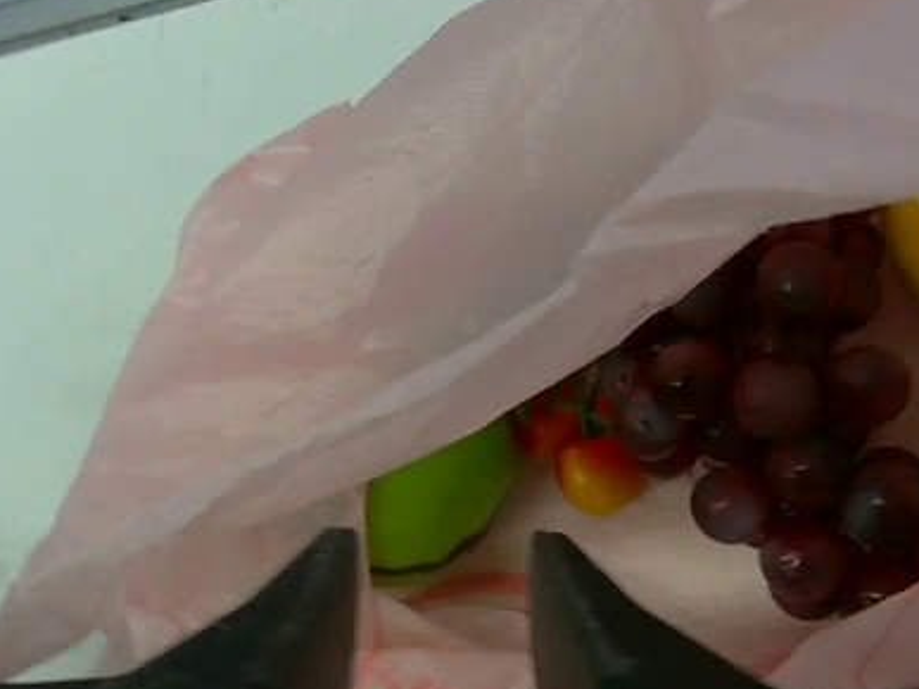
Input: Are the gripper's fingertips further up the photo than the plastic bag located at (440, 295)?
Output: No.
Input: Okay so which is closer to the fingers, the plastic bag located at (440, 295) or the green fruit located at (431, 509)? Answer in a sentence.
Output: If you compare the plastic bag located at (440, 295) and the green fruit located at (431, 509), the one nearest the gripper jaws is the plastic bag.
